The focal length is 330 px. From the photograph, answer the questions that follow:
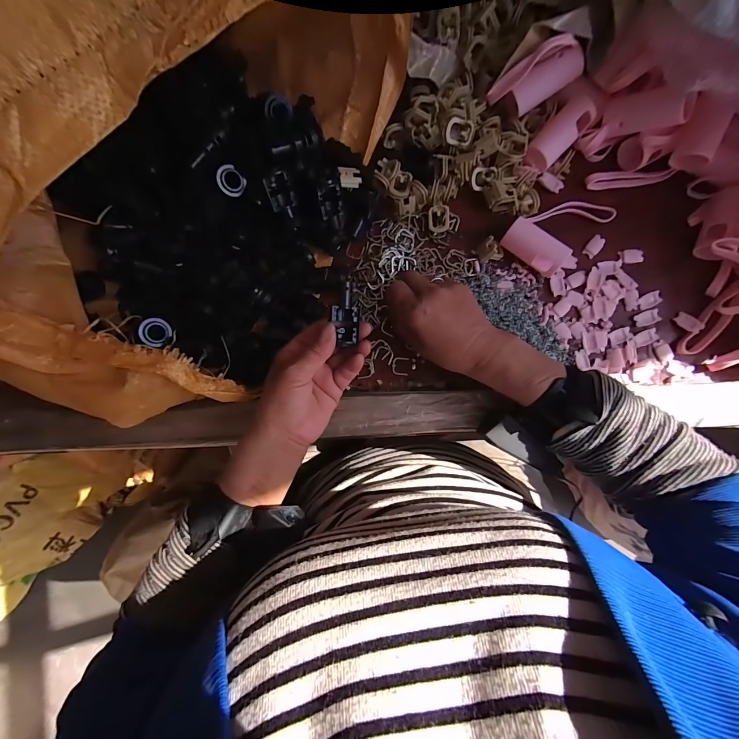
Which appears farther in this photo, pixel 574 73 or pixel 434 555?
pixel 574 73

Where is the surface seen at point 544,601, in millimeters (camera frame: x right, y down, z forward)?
(78, 103, 147)

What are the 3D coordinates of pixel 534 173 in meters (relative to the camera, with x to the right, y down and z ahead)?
(0.172, -0.205, 0.346)

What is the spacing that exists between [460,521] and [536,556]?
0.145ft

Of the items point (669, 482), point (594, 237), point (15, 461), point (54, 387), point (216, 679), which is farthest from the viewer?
point (15, 461)

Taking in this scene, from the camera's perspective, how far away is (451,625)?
0.145m

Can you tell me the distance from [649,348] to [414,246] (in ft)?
0.868

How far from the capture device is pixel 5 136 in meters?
0.158

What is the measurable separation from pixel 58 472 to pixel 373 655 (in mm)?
1033

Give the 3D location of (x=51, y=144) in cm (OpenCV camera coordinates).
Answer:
(-15.5, -10.9, 16.1)

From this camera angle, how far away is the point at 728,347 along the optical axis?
1.112ft

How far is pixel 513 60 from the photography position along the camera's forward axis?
0.311 meters

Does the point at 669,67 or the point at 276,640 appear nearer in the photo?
the point at 276,640

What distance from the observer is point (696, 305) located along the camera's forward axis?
345 millimetres

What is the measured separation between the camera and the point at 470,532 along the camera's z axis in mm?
184

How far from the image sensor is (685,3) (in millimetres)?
244

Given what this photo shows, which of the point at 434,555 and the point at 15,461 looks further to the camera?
the point at 15,461

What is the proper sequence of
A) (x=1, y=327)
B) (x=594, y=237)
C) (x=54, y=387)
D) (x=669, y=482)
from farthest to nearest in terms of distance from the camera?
(x=594, y=237)
(x=54, y=387)
(x=1, y=327)
(x=669, y=482)

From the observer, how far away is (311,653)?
14.5 cm

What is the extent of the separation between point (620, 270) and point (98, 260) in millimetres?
533

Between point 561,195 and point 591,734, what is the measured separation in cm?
40.5

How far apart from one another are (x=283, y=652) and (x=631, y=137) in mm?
502

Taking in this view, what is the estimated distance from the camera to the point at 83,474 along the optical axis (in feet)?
2.752
